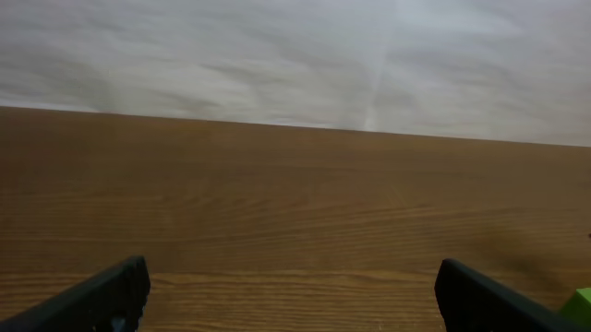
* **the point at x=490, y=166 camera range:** 594 millimetres
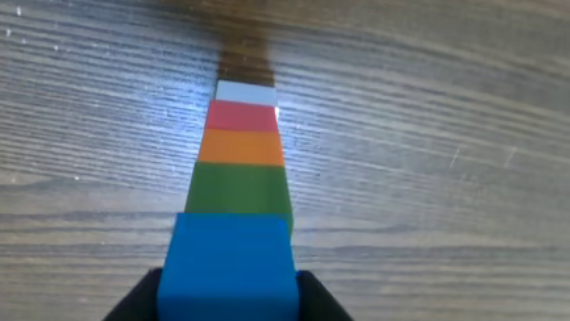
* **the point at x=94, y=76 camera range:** 184 millimetres
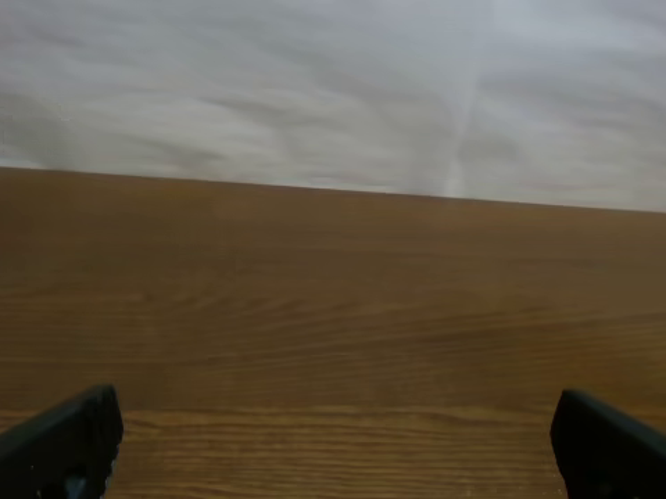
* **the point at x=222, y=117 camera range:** 581 millimetres
